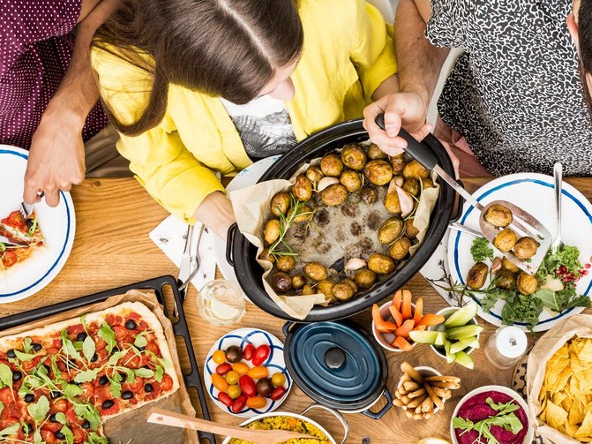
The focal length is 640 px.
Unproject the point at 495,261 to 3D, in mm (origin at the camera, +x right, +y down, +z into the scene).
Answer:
(483, 97, 1494)

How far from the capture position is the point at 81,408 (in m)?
1.69

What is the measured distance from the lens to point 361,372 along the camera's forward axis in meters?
1.50

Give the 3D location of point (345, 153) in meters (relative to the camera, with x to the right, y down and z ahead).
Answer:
(0.12, -0.16, 1.51)

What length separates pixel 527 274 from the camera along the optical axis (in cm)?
143

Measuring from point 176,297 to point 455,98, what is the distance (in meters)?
0.97

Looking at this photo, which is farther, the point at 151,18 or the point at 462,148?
the point at 462,148

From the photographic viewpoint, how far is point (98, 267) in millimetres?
1737

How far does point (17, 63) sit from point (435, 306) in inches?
48.1

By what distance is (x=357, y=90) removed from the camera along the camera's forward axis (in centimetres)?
179

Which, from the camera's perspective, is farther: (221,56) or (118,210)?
(118,210)

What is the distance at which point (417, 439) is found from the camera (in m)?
1.55

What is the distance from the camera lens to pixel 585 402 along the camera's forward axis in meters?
1.36

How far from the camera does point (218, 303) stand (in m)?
1.60

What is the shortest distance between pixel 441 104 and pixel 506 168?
29 cm

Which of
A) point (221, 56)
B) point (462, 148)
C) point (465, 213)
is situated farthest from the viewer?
point (462, 148)

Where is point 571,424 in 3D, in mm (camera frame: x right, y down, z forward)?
(623, 462, 1366)

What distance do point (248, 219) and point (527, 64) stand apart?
71cm

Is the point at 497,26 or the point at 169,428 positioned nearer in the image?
the point at 497,26

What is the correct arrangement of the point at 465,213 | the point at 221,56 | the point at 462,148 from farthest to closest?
the point at 462,148 → the point at 465,213 → the point at 221,56

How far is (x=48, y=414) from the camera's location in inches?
67.9

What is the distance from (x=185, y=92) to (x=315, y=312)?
597 mm

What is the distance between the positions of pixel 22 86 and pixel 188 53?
756 millimetres
